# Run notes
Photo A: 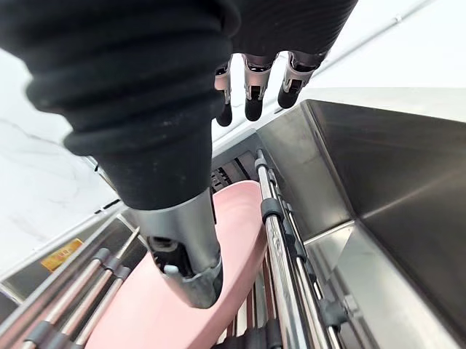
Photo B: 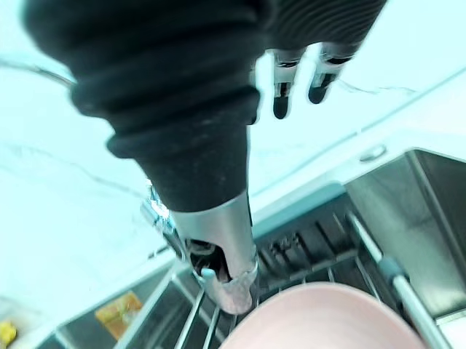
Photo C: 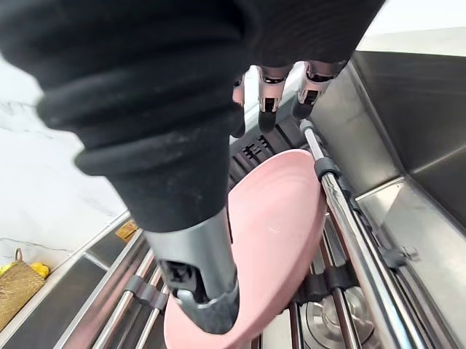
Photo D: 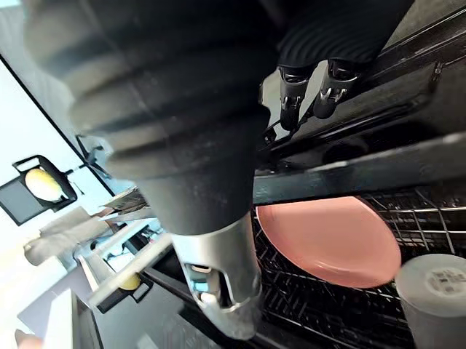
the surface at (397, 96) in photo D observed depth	82 mm
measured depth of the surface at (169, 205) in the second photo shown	71 mm
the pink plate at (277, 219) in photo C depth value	221 mm
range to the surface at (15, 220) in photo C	577 mm
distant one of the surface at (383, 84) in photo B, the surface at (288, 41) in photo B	the surface at (383, 84) in photo B
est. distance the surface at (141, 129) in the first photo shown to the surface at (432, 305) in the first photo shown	217 mm
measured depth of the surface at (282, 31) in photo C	62 mm
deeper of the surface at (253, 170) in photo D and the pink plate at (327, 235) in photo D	the pink plate at (327, 235) in photo D
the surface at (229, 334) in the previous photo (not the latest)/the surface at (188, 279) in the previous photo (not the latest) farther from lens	the surface at (229, 334) in the previous photo (not the latest)
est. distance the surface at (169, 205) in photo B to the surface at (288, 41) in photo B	61 mm
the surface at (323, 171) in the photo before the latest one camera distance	162 mm
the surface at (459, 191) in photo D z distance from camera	184 mm
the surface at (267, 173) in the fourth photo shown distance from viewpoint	96 mm
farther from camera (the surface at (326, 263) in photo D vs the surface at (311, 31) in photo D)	the surface at (326, 263) in photo D
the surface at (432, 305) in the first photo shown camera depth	151 mm
